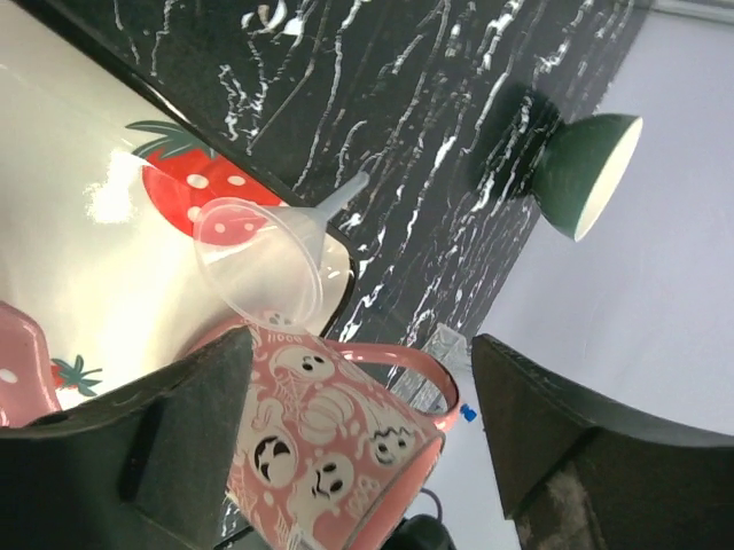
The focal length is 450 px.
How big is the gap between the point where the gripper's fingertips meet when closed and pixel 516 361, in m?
0.055

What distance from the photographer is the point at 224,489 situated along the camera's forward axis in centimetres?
11.8

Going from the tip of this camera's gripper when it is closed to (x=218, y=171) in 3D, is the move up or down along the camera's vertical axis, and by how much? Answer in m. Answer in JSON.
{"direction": "up", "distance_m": 0.062}

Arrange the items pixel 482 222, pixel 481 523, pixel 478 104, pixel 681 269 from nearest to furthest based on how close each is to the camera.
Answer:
pixel 478 104, pixel 482 222, pixel 681 269, pixel 481 523

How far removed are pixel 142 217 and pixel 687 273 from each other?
712mm

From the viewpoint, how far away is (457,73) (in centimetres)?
29.7

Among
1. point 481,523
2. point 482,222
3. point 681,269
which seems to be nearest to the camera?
point 482,222

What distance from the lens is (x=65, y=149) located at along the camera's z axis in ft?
0.443

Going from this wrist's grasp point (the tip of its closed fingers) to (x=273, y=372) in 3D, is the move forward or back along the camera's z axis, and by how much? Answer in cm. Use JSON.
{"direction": "forward", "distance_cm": 5.2}

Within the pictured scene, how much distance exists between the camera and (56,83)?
123 mm

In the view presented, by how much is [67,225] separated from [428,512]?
0.837 meters

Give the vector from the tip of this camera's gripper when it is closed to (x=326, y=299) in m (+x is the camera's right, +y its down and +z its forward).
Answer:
(-0.025, -0.006, 0.136)

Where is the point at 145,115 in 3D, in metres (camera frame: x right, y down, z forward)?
(-0.073, -0.053, 0.144)

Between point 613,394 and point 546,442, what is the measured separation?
0.696m

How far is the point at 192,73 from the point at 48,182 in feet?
0.201

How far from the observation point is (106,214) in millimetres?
156

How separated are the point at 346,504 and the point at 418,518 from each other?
0.412 meters

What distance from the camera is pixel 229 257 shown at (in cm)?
21.2

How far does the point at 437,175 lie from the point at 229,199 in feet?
0.647

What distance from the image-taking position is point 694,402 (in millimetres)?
627

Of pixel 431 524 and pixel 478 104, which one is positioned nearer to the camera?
pixel 478 104

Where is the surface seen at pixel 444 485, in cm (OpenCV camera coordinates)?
(13.9, 37.8, 81.6)

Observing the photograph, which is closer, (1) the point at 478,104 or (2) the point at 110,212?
(2) the point at 110,212

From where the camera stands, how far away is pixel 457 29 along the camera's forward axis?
0.892ft

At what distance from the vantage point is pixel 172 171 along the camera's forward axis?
16.6 cm

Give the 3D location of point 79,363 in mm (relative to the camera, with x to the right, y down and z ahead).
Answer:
(-116, 34, 177)

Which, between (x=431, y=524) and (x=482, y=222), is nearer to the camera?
(x=482, y=222)
